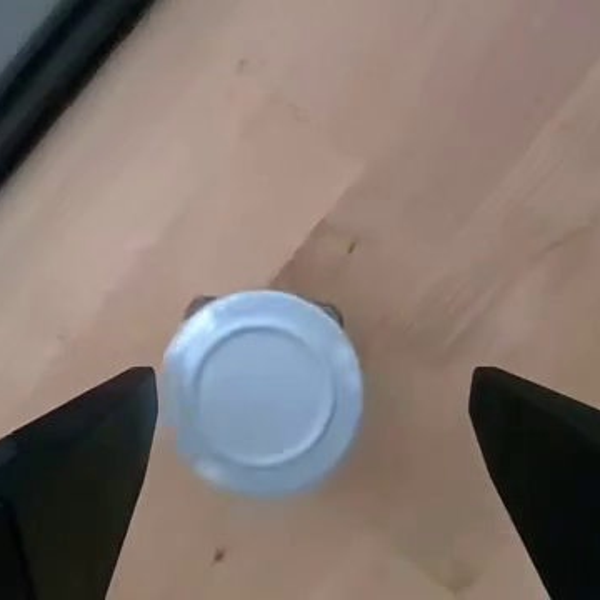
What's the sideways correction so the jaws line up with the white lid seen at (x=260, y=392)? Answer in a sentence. Centering the tool tip on the white lid seen at (x=260, y=392) calls for a sideways translation of 1.0 cm to the left.
